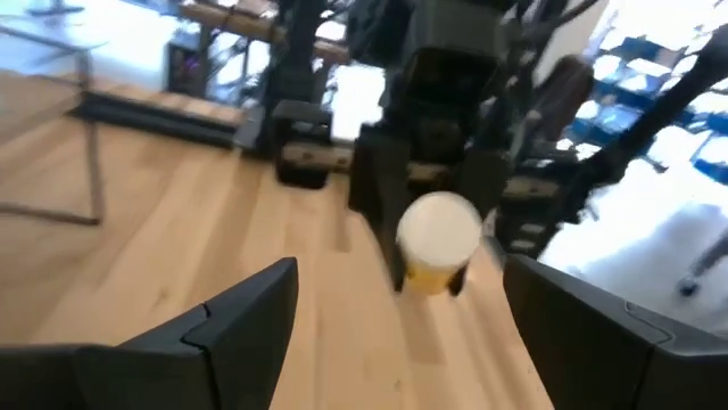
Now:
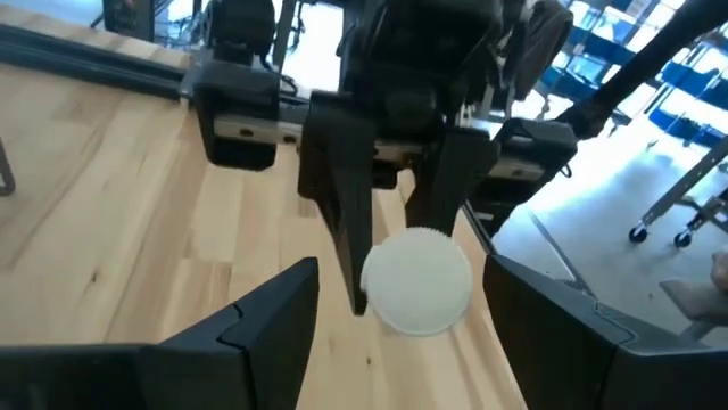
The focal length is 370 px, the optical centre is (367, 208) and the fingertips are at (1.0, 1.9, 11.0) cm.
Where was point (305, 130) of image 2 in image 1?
[355, 151]
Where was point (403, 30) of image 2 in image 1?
[431, 71]
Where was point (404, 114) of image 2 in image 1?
[434, 136]
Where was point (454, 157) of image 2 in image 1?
[473, 170]
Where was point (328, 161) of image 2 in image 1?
[374, 171]
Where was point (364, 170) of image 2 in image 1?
[403, 180]
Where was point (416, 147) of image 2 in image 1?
[445, 168]
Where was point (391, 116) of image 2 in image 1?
[424, 139]
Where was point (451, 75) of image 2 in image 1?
[470, 107]
